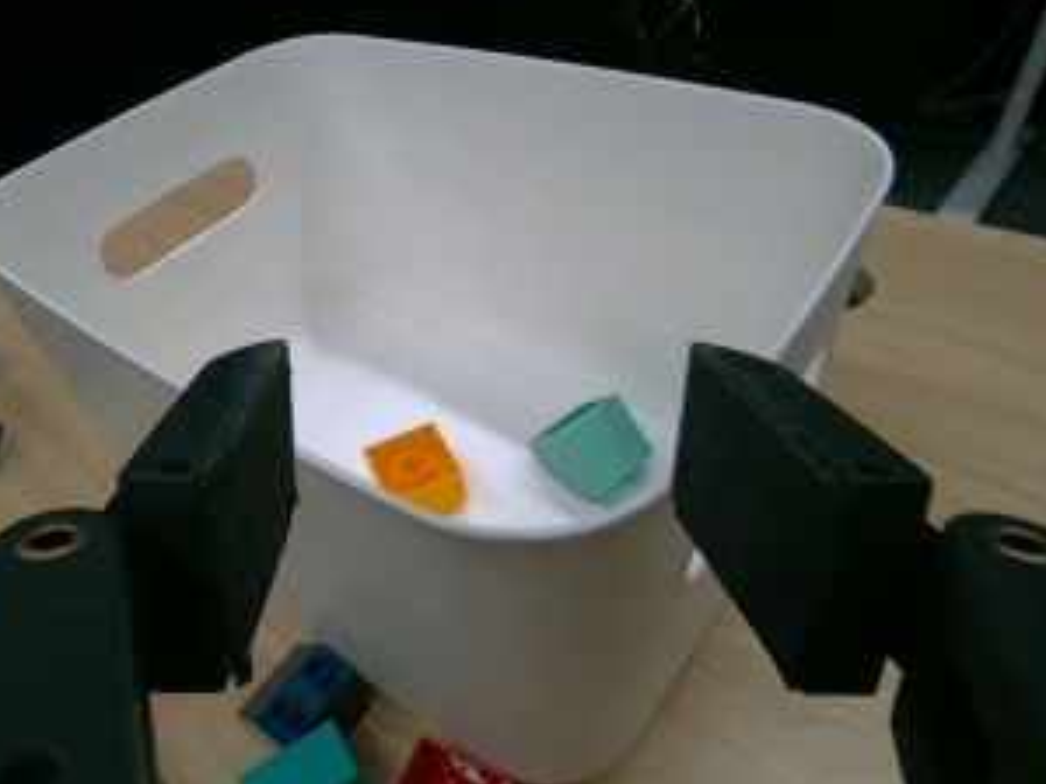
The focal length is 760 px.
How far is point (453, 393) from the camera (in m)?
0.362
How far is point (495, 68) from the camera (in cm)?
28.9
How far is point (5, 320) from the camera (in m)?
0.481
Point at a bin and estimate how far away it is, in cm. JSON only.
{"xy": [421, 61], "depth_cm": 30.9}
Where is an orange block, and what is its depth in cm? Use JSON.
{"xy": [418, 467], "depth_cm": 30.9}
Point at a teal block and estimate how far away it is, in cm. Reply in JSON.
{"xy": [592, 446], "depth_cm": 29.4}
